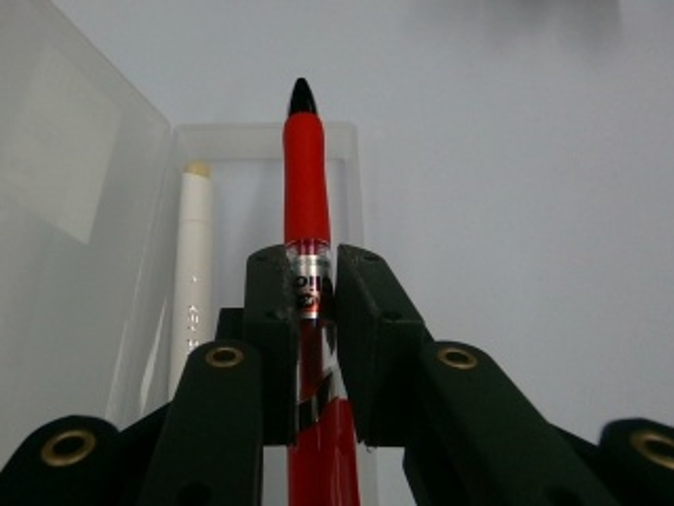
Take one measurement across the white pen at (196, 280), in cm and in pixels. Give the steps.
Real span ≈ 1.2 cm
Edges: (174, 279), (210, 281)
Span in pixels = √((210 − 174)² + (281 − 279)²) = 36 px
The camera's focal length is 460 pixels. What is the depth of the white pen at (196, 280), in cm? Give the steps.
Distance from the camera = focal length × real span / span in pixels = 460 × 1.2 / 36 = 15.3 cm
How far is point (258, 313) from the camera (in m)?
0.075
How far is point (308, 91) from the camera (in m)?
0.121
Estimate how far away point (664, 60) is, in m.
0.205
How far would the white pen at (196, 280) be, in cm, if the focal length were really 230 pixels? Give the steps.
Distance from the camera = focal length × real span / span in pixels = 230 × 1.2 / 36 = 7.7 cm
